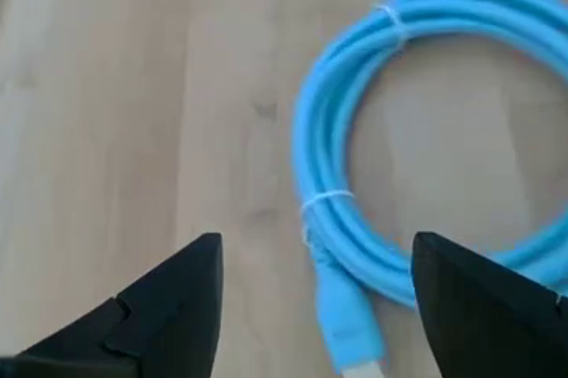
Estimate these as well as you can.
- To grab the coil at (499, 124), do I steer left or right?
- My answer: right.
- How far to go forward till I'm level with the coil at (499, 124)? Report lengths in centimetres. No need to be exact.
- Roughly 9 centimetres ahead of the tips.
